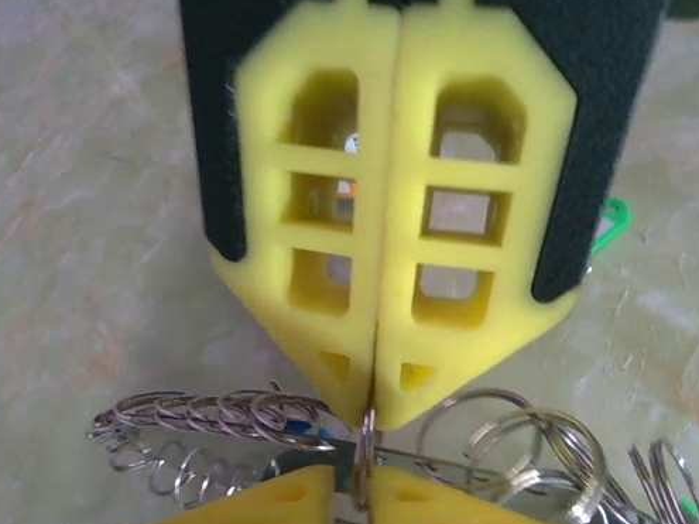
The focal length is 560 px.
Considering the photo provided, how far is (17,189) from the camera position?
406mm

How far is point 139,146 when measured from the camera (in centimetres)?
39.1

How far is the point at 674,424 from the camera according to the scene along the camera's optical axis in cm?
19.8

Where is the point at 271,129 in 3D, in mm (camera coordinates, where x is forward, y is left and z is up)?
(72, 10, 17)

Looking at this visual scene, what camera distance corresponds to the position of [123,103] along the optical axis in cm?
42.8

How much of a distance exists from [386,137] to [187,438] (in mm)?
220

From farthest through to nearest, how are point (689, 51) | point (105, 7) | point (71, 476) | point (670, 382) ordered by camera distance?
point (105, 7) > point (689, 51) > point (71, 476) > point (670, 382)

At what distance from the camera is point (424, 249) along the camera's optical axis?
7.4 centimetres

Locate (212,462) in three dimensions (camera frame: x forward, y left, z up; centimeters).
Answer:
(23.2, 5.8, -8.5)

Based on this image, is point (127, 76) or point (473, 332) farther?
point (127, 76)

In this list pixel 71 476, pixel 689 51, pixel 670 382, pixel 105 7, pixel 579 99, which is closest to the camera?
pixel 579 99

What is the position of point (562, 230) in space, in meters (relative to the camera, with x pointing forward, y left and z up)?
(0.069, -0.026, 0.004)

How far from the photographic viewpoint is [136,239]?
33.8 cm

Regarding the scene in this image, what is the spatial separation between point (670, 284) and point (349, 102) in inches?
7.82

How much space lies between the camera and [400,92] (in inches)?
2.58

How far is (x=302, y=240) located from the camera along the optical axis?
77mm

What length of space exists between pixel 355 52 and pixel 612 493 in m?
0.181

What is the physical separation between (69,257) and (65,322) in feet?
0.164

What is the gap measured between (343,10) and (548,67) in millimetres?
24

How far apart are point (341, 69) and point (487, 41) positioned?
17 millimetres

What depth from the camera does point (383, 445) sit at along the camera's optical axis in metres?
0.226

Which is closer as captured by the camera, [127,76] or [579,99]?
[579,99]
